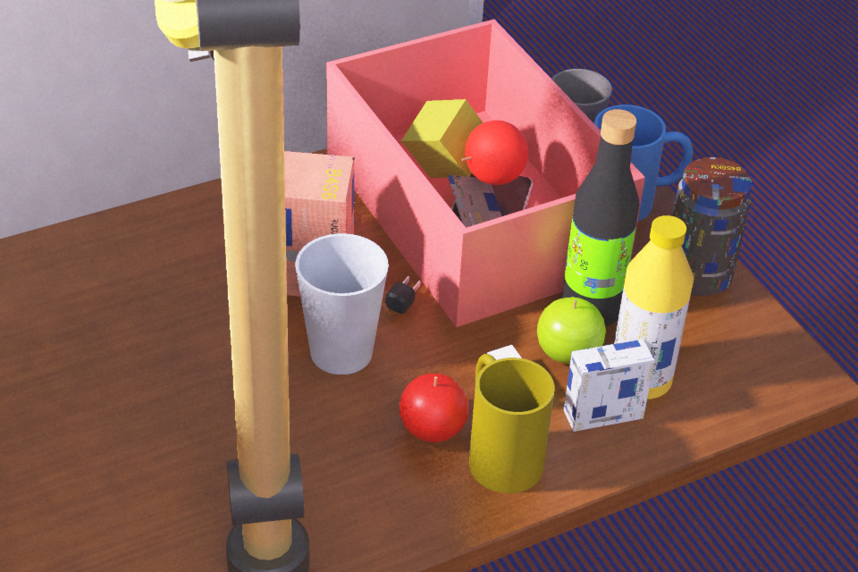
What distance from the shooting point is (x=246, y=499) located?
1.229 metres

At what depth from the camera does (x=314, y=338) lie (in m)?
1.466

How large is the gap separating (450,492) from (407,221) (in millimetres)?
312

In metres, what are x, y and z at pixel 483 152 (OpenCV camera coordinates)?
(0.054, -0.133, 1.584)

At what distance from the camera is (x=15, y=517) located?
4.433 feet

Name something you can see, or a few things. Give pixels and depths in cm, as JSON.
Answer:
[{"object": "jar", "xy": [712, 220], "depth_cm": 151.6}, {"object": "bottle", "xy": [604, 221], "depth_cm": 145.7}]

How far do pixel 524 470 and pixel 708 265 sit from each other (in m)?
0.318

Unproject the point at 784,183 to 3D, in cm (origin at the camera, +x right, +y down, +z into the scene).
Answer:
(64.4, -18.5, 287.5)

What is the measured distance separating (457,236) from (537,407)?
18.6cm

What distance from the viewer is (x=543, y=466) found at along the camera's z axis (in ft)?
4.607

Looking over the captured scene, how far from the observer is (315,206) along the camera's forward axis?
1.484 meters

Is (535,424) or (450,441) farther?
(450,441)

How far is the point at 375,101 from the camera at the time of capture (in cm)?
171.1

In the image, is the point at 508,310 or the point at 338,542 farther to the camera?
the point at 508,310

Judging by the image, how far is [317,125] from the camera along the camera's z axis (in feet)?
6.778

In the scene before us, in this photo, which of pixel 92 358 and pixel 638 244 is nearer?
pixel 92 358

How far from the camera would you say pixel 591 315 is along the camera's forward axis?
1481mm

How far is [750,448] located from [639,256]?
0.213 m
